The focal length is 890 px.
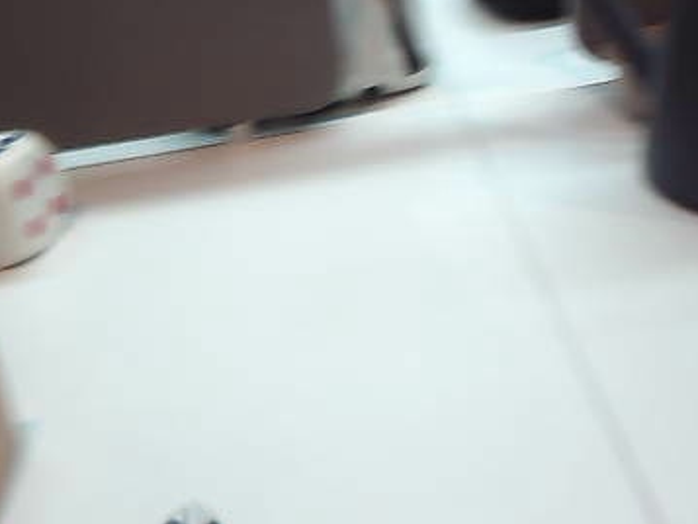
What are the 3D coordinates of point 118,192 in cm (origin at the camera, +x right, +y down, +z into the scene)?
(-19.7, -5.9, 74.5)

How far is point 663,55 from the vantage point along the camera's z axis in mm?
588

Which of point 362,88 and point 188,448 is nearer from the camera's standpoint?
point 188,448

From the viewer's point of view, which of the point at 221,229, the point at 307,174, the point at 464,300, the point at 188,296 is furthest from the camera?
the point at 307,174

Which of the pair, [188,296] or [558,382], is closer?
[558,382]

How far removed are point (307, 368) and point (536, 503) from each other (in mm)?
149

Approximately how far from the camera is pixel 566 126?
0.730m

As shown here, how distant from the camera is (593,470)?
1.345 feet

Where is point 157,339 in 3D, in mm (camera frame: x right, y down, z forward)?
(-117, 47, 543)

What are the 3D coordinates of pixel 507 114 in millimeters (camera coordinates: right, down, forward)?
(136, -127, 768)

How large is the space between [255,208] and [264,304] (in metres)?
0.140

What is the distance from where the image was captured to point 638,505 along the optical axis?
1.278 feet

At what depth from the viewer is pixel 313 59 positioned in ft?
2.512

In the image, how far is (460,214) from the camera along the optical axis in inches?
24.69

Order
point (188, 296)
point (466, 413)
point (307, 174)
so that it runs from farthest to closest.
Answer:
1. point (307, 174)
2. point (188, 296)
3. point (466, 413)

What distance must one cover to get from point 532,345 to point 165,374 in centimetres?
20.4

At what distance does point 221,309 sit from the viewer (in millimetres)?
562

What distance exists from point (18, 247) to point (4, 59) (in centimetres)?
19.9

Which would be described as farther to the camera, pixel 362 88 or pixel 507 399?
pixel 362 88

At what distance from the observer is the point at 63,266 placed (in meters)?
0.641

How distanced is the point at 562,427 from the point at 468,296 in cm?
12.2

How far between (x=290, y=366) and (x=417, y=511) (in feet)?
0.421

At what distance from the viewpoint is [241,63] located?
2.496ft
